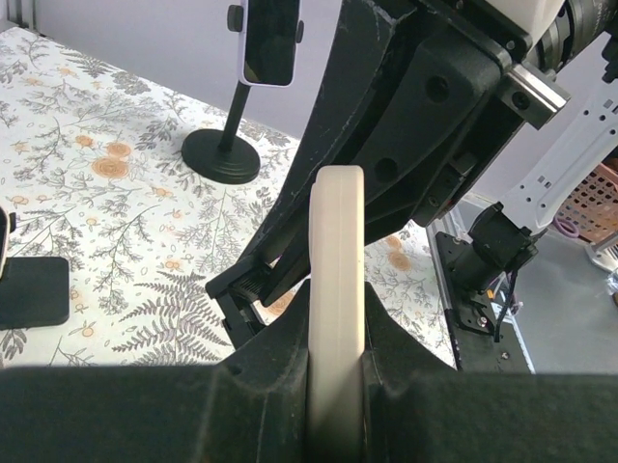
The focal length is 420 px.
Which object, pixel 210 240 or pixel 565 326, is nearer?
pixel 210 240

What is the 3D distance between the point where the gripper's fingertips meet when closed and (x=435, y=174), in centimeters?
5.6

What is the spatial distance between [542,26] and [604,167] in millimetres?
926

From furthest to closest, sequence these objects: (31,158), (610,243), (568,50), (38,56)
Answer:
(610,243) > (38,56) > (31,158) > (568,50)

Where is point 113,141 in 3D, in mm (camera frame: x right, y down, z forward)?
(-254, -118, 564)

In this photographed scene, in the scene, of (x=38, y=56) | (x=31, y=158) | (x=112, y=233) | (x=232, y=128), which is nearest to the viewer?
(x=112, y=233)

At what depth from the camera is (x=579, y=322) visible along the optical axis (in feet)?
2.245

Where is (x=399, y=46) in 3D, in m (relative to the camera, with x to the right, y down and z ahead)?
(0.028, -0.057, 0.125)

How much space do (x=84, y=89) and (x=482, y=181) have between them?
29.63 inches

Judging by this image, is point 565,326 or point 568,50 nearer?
point 568,50

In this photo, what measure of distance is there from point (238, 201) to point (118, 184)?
0.146 m

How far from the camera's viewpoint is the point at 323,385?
82 millimetres

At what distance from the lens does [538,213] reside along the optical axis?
49.6 centimetres

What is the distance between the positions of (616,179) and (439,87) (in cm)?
96.5

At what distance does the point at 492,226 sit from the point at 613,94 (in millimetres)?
206

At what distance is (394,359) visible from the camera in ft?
0.256

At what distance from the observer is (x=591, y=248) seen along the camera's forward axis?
3.014 ft

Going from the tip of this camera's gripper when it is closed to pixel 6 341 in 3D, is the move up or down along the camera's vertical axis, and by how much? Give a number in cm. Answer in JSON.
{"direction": "down", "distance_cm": 6.7}

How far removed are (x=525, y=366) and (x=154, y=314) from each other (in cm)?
47.7

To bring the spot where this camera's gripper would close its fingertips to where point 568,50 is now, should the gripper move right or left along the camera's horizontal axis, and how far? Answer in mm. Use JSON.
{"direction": "right", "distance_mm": 98}

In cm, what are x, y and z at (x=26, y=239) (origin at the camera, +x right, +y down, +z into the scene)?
(-26.7, 0.8, 41.4)

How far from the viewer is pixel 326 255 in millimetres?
93

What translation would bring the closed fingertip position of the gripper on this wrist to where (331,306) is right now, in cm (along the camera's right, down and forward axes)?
(-0.6, -0.4, -6.0)

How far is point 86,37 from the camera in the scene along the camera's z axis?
2.412 ft

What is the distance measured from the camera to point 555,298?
0.712 m

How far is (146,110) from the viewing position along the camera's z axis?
64.2 centimetres

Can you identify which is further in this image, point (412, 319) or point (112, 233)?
point (412, 319)
